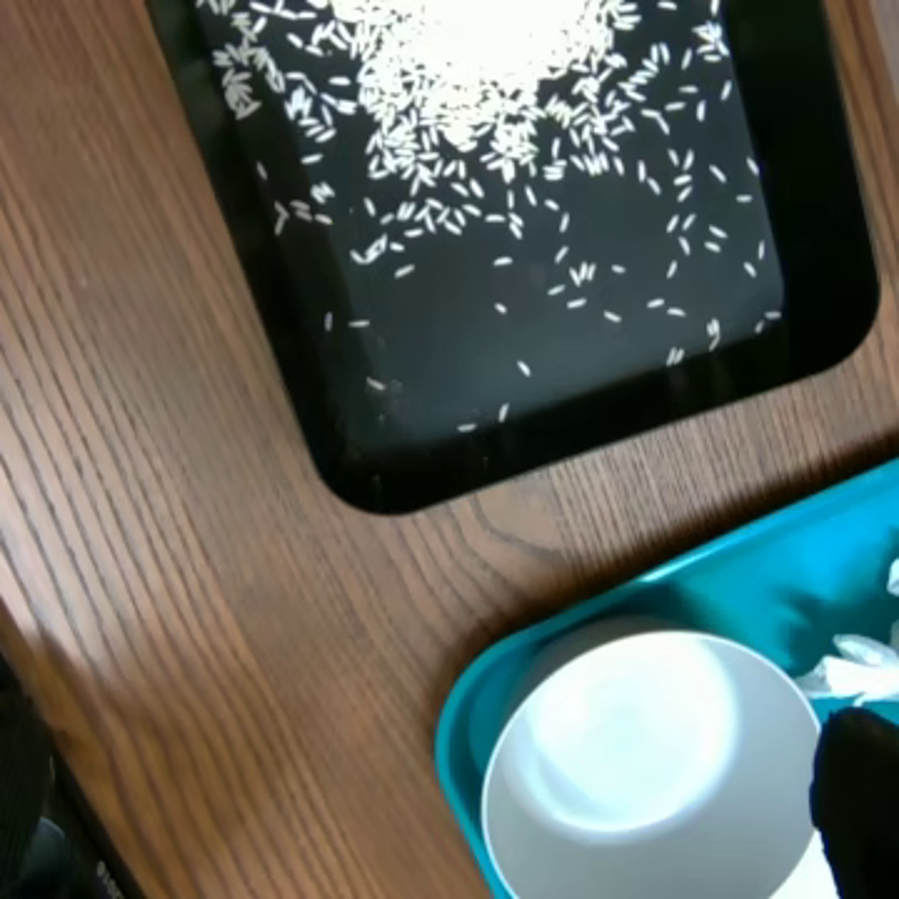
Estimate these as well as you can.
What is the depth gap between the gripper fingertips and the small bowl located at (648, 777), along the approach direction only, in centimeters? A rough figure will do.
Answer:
approximately 16cm
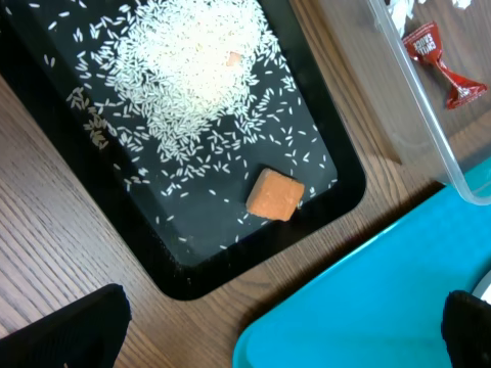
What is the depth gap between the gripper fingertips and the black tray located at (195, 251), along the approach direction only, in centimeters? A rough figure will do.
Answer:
approximately 17cm
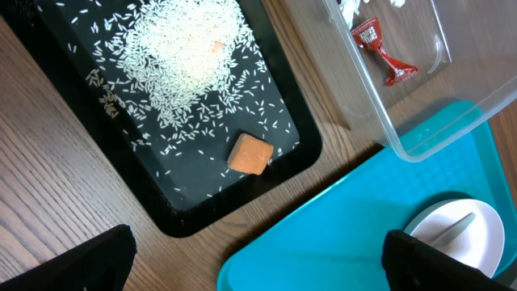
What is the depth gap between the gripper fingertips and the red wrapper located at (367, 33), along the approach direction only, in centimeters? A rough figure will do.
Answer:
approximately 23cm
